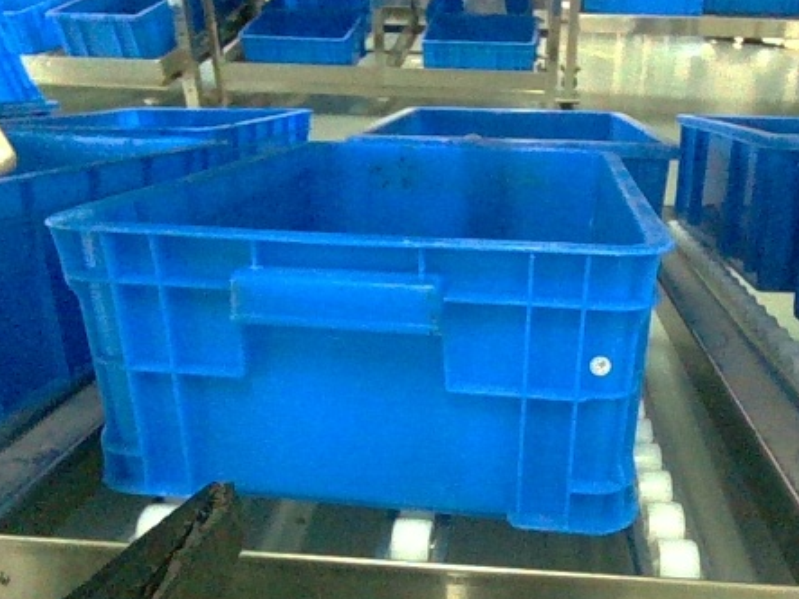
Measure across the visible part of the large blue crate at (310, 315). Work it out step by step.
Physical span: about 30.0 cm
Endpoints: (77, 293), (646, 347)
Apparent span = sqrt((646 - 77)^2 + (347 - 293)^2) = 572 px
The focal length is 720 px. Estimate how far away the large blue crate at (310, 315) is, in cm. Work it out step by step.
Depth = focal length * physical span / apparent span = 720 * 30.0 / 572 = 37.8 cm
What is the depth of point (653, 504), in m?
0.428
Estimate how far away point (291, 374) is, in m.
0.384
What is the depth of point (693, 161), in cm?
103.7
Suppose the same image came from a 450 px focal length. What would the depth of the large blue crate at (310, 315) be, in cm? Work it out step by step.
Depth = focal length * physical span / apparent span = 450 * 30.0 / 572 = 23.6 cm
